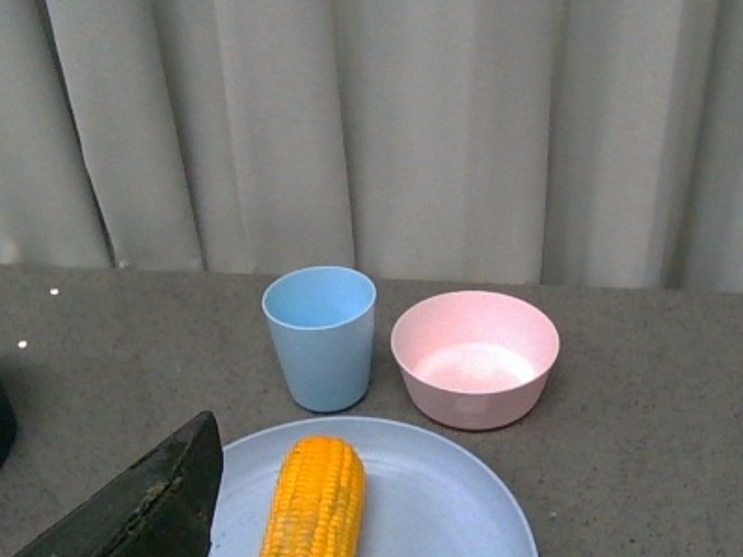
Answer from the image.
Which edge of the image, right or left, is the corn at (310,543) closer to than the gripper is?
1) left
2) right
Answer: 1
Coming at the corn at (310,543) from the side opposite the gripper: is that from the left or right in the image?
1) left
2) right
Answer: 1
